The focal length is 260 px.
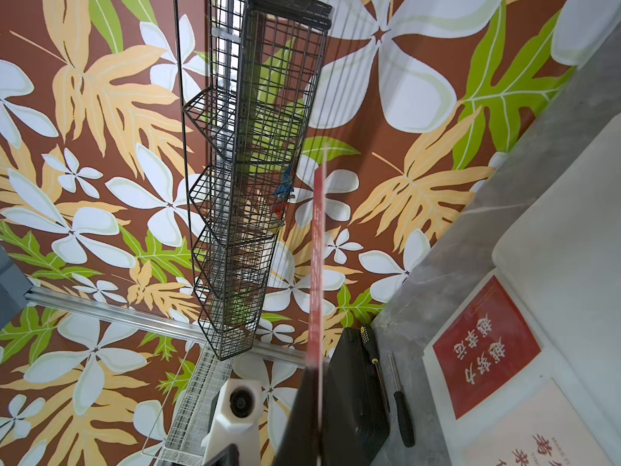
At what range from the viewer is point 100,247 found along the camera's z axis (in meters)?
0.625

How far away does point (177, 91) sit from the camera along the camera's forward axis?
37.4 cm

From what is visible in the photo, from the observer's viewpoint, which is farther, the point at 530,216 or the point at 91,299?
the point at 91,299

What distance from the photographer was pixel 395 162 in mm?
411

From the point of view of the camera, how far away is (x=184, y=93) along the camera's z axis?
0.369 metres

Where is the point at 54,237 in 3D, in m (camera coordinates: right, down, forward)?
(-0.592, 0.010, 0.616)

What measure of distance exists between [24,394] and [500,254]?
1047 mm

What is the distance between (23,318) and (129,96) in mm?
778

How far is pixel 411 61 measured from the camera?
323 mm

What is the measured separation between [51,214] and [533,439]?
0.843 meters

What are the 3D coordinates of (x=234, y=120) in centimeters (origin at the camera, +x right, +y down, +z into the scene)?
(-10.4, -14.5, 36.1)

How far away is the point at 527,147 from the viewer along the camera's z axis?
321 mm

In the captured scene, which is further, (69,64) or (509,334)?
(69,64)

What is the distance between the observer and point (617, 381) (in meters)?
0.184

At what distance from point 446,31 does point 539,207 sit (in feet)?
0.711

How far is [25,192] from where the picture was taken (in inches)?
20.87

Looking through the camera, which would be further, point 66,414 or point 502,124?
point 66,414

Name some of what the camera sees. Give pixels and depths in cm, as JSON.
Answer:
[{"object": "inserted red card", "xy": [487, 346], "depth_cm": 29.7}]
